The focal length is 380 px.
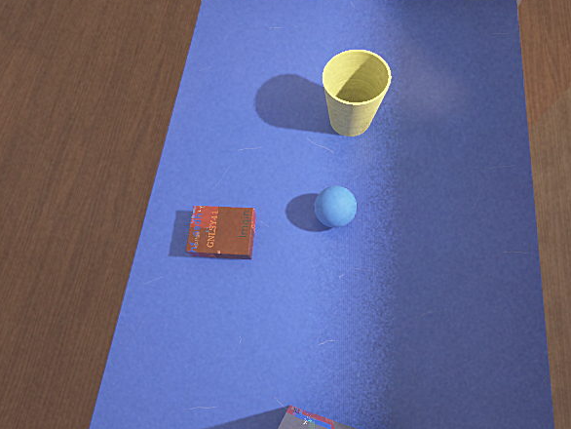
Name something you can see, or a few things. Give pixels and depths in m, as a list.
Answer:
- ball (335, 207): 0.485 m
- cup (355, 86): 0.568 m
- box (221, 232): 0.515 m

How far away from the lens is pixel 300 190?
0.557 m

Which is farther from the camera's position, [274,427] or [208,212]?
[208,212]

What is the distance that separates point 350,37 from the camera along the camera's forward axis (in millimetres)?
648

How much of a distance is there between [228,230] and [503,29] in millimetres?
551

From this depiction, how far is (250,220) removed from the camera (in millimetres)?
517

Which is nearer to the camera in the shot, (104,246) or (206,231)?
(206,231)

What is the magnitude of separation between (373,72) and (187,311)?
417mm

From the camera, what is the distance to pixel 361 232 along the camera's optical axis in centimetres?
52.8

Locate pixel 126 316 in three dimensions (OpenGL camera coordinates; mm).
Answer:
(-219, -140, -512)

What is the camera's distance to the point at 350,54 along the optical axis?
1.702 feet

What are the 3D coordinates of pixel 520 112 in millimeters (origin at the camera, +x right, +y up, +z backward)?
(350, 151, -573)

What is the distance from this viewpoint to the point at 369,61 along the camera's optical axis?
52.3 cm

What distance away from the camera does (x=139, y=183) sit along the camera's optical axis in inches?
60.70

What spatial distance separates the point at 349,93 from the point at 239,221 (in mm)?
260

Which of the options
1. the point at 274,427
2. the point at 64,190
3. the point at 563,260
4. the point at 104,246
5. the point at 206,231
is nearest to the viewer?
the point at 274,427

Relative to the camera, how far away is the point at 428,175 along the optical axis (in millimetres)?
550

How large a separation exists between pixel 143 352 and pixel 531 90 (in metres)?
1.720
